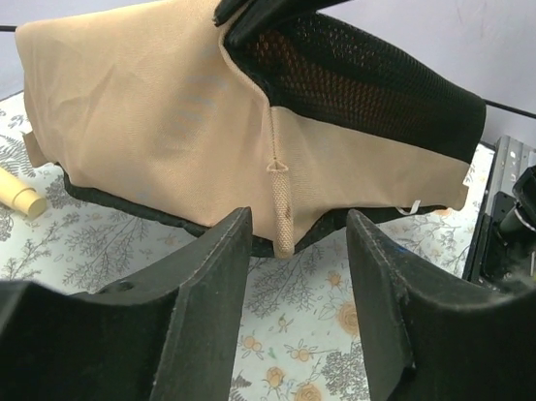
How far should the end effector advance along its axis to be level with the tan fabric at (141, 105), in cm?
8.2 centimeters
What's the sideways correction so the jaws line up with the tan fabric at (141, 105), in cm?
9.0 centimeters left
